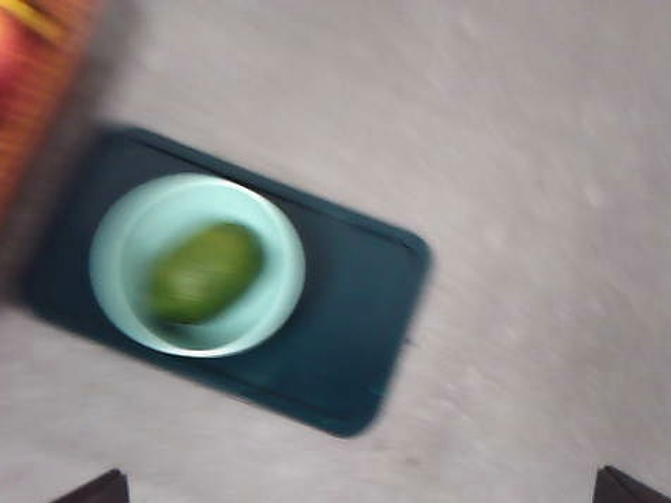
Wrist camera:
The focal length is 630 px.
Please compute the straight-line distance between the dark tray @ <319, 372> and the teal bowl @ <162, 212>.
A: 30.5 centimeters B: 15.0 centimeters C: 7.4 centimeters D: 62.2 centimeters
B
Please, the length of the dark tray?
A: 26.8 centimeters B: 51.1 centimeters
A
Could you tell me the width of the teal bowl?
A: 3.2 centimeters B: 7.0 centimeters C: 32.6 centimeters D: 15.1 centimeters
D
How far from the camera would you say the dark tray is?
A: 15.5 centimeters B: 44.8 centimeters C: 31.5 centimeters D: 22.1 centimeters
B
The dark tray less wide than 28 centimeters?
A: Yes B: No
A
